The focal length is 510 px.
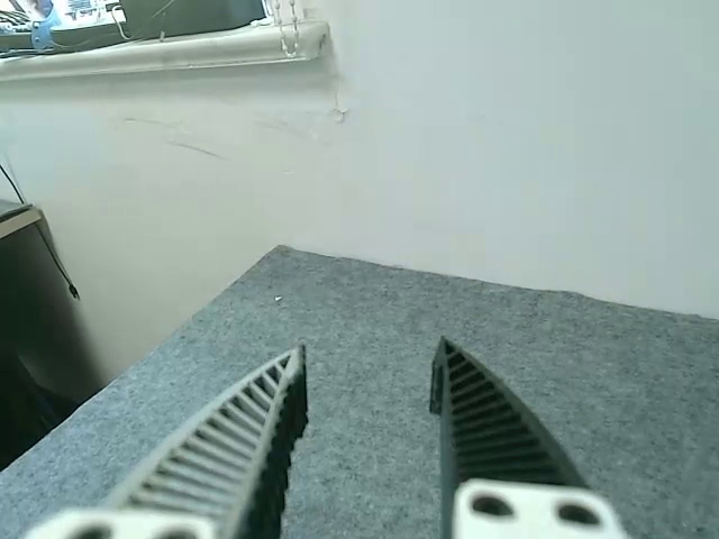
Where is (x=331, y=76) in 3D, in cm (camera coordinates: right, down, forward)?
(-2.6, -19.7, 51.6)

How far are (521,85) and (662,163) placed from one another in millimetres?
131

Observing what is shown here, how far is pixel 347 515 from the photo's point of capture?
345 millimetres

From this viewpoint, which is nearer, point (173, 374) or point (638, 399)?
point (638, 399)

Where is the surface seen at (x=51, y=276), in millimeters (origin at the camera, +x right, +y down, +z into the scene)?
(-644, 13, 1070)

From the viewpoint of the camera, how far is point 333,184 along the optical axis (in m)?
0.588

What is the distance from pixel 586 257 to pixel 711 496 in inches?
9.02

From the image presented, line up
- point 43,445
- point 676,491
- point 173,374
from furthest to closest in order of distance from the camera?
point 173,374 → point 43,445 → point 676,491

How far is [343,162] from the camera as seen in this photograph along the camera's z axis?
0.565 metres

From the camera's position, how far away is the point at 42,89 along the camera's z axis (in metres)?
0.756

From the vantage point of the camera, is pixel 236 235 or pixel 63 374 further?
pixel 63 374

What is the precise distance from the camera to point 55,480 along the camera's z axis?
0.402 metres

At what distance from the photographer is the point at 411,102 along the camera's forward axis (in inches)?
19.29

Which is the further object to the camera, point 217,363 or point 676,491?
point 217,363

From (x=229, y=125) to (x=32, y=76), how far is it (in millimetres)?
360

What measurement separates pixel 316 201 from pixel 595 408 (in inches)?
14.74

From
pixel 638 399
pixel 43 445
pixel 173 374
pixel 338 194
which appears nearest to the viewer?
pixel 638 399

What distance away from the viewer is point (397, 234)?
1.905 feet

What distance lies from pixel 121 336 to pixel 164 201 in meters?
0.443

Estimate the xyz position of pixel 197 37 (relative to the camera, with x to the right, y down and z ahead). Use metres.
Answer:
(-0.172, -0.249, 0.545)

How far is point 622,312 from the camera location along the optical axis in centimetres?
48.4

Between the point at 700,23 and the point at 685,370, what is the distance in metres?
0.264

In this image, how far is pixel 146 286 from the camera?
35.82 inches
